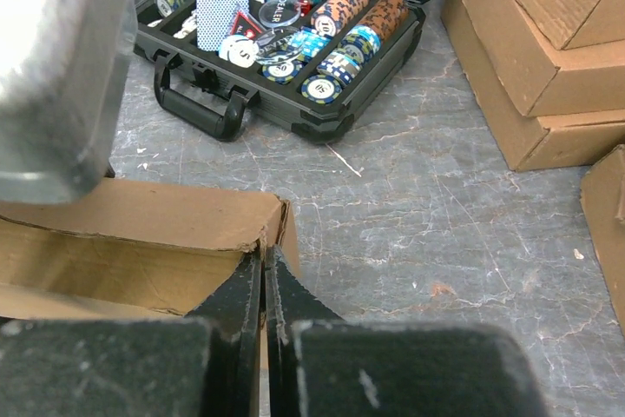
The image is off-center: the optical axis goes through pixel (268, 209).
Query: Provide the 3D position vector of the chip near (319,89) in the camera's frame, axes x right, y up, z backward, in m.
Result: [0.053, 0.124, -0.386]
